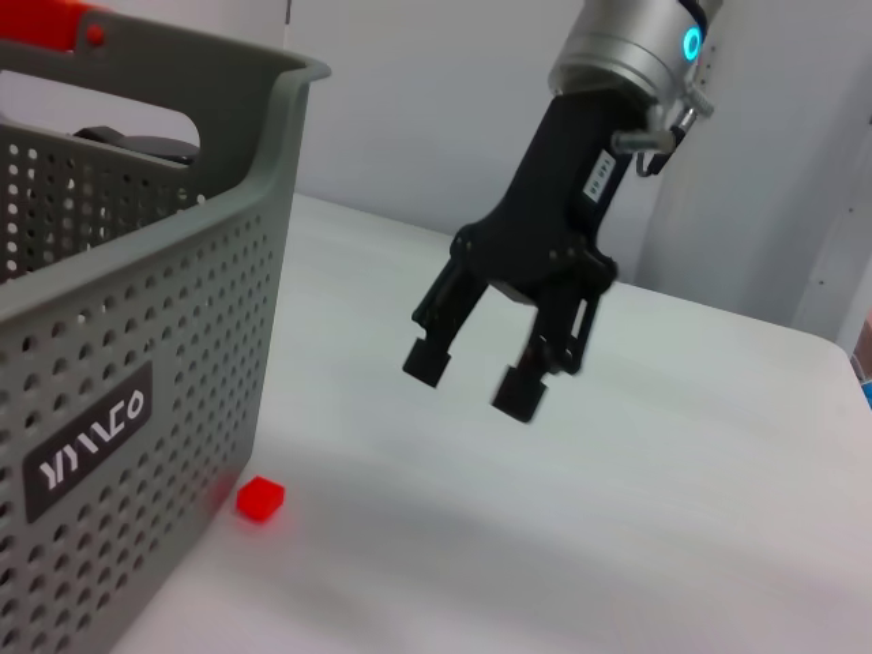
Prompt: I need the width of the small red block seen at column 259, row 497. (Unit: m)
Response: About 0.020m, judging by the image.

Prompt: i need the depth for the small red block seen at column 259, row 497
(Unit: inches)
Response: Roughly 14.8in from the viewpoint.

